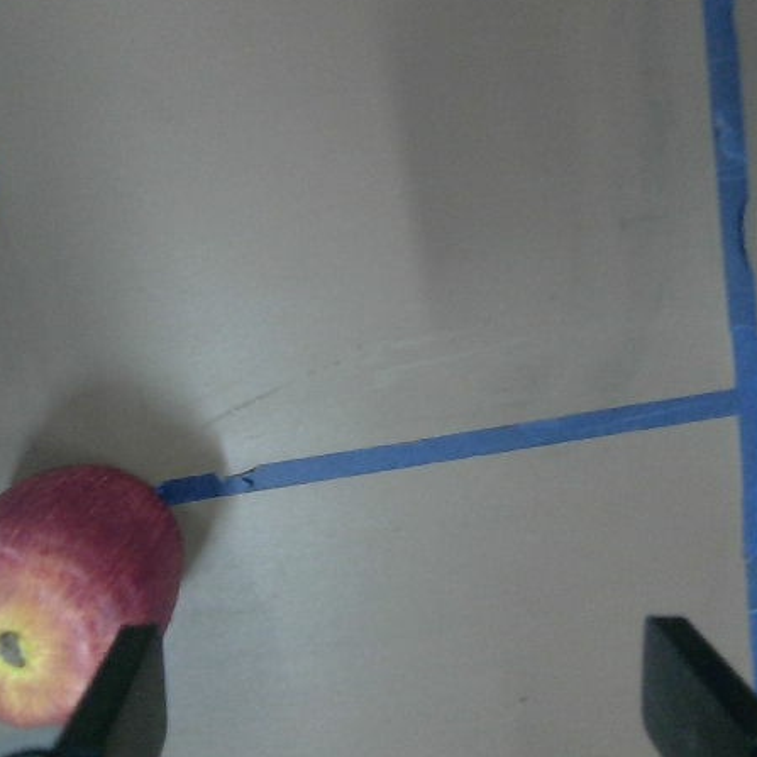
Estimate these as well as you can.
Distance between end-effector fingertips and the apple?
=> 0.116 metres from the fingertips.
